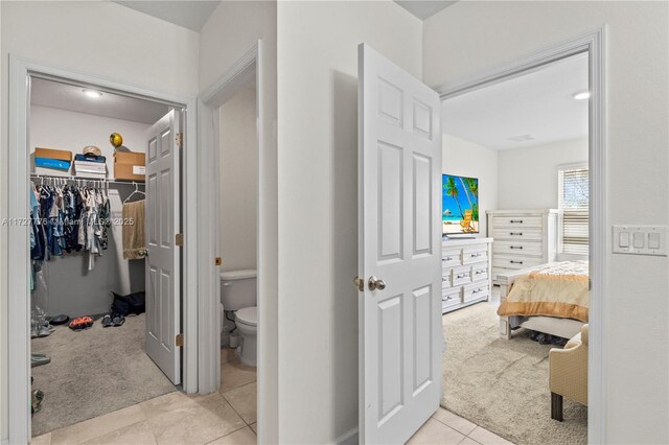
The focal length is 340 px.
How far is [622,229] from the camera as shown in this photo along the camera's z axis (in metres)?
1.42

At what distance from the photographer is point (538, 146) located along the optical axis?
229 inches

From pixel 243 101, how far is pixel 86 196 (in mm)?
2367

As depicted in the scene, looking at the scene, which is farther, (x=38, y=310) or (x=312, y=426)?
(x=38, y=310)

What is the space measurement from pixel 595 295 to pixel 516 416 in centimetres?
106

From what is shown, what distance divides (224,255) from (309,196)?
1951 mm

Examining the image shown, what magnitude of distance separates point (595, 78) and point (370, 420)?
1818 mm

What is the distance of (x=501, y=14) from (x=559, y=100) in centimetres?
243

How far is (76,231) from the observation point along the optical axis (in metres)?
4.04

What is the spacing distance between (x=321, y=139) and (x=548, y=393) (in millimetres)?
2318

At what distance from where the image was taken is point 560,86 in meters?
3.30

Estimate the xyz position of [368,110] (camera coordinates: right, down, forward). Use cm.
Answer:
(15, -51, 154)

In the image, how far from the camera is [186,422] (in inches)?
80.5

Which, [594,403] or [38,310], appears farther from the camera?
[38,310]

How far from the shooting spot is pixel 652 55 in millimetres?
1358

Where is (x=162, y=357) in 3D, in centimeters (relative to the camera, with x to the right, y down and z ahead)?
(-135, 106, 267)

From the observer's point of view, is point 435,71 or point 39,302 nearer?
point 435,71

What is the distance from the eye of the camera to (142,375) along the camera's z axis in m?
2.64

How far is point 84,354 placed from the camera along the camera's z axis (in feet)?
10.1

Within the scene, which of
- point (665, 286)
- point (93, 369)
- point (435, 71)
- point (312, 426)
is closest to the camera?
point (665, 286)

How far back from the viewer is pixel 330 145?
5.73 feet

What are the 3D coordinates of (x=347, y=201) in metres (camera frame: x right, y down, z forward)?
(0.07, -0.12, 1.84)

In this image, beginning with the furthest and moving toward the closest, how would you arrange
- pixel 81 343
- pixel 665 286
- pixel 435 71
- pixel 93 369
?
pixel 81 343 → pixel 93 369 → pixel 435 71 → pixel 665 286
